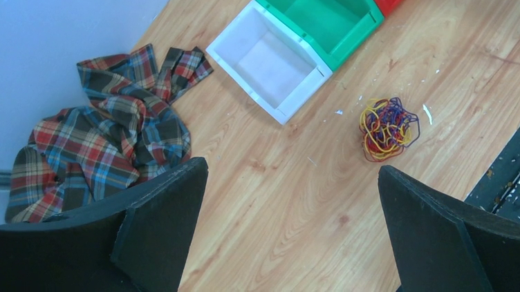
If someone accidentally deleted half the image and the part of the plaid cloth @ (103,146) survived, which half went, left or right?
right
Assuming x increases rightward, does the plaid cloth @ (103,146) have a smaller x-coordinate than the image's centre pixel?
yes
